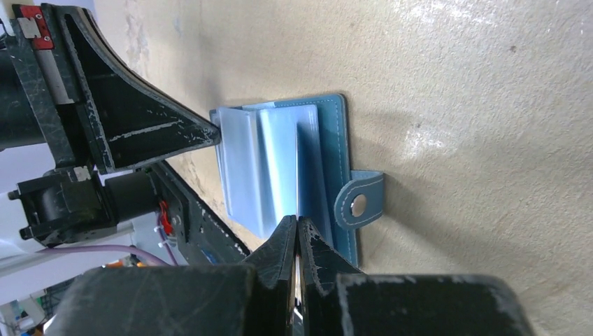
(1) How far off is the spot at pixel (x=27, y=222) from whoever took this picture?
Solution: 12.7 inches
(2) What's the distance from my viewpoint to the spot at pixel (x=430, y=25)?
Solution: 4.5 inches
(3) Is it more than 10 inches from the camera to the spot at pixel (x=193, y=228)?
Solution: Yes
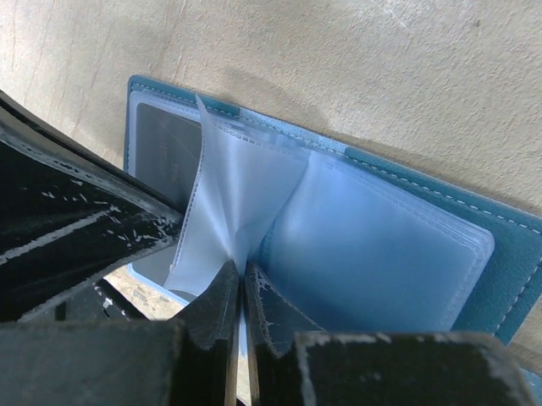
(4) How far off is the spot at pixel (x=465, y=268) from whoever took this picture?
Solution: 4.1 inches
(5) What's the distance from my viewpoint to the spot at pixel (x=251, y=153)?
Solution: 4.9 inches
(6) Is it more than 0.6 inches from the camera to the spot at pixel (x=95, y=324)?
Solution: Yes
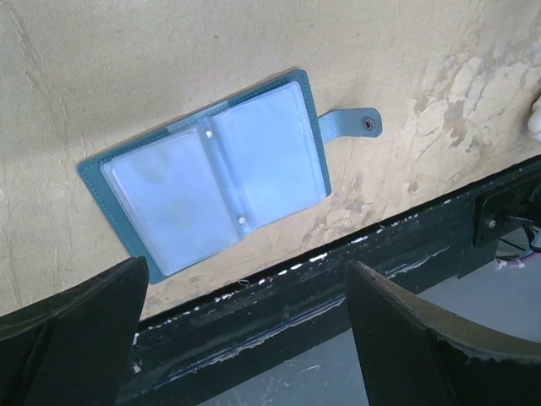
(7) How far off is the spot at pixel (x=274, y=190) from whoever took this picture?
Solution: 10.5 inches
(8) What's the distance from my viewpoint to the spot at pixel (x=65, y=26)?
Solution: 7.1 inches
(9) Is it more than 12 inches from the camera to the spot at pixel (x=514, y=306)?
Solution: Yes
